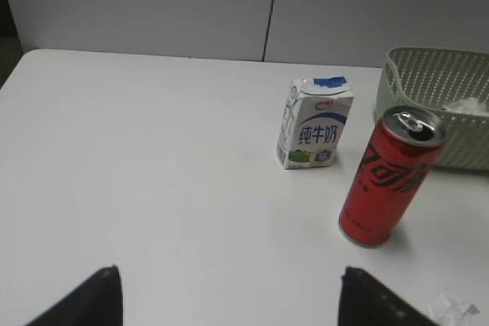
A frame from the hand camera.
Pulling a blind down over this picture from the top, which disappears first: the can @ column 387, row 180 or the wad @ column 455, row 308? The can.
Taking the wad @ column 455, row 308 as zero, is the gripper's sideways error toward the camera's left or right? Left.
Tearing strips off a print of this image starting at its top, which of the wad @ column 455, row 308 or the can @ column 387, row 180 is torn away first? The can.
